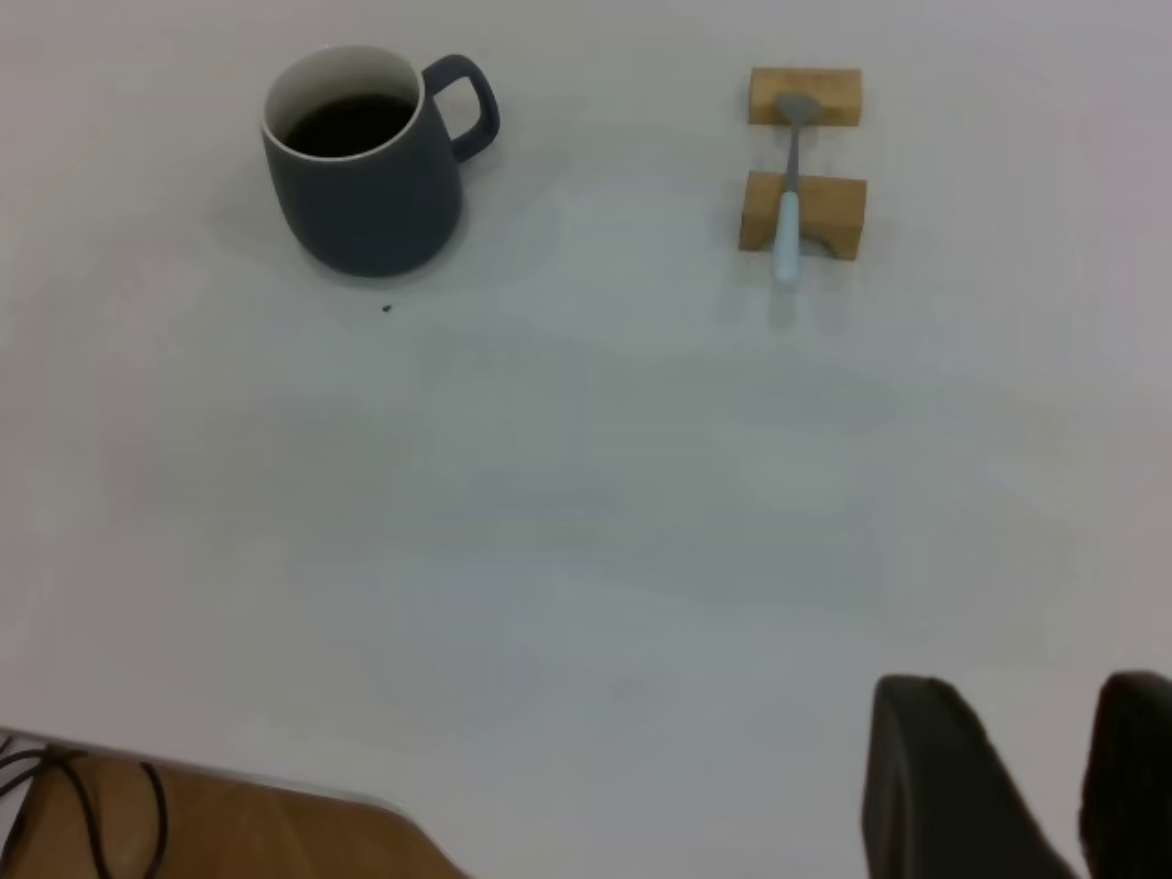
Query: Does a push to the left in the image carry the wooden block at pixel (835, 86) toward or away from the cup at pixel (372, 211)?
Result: toward
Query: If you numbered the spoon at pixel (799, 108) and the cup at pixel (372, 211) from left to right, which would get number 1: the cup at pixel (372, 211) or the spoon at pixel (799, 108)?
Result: the cup
